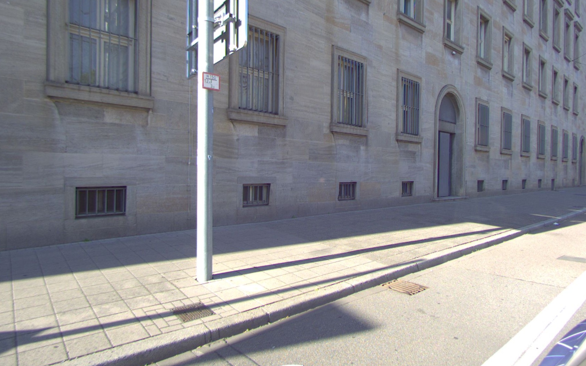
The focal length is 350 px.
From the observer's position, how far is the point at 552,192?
20.7 m

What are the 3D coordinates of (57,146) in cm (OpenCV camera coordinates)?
(-387, -58, 566)

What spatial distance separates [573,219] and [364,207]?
6686 millimetres

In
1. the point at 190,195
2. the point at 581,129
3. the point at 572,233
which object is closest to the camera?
the point at 190,195

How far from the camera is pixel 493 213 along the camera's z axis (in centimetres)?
1102

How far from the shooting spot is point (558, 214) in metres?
11.6

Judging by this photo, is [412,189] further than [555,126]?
No

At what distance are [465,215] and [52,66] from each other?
10.7 m

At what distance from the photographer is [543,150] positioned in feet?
76.0

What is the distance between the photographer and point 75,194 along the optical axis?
588 cm

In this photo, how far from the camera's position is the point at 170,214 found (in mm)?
6905

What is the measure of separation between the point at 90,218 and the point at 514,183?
21364 millimetres

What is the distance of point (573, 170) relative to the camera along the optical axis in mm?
29135

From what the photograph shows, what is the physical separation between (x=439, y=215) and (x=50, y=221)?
9.58m

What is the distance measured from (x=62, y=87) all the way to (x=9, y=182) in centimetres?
162

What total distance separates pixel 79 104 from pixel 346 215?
22.1 feet

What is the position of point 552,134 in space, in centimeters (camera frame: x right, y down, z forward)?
(1841, -335, 2460)

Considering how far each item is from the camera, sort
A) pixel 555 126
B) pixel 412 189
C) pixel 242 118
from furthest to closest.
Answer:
pixel 555 126, pixel 412 189, pixel 242 118

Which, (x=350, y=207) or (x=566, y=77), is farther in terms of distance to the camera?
(x=566, y=77)

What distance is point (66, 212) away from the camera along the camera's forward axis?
579 centimetres

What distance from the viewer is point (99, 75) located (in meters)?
6.27

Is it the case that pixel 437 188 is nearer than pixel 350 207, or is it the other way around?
pixel 350 207

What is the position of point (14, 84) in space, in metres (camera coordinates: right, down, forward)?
(-4.31, -1.47, 5.28)
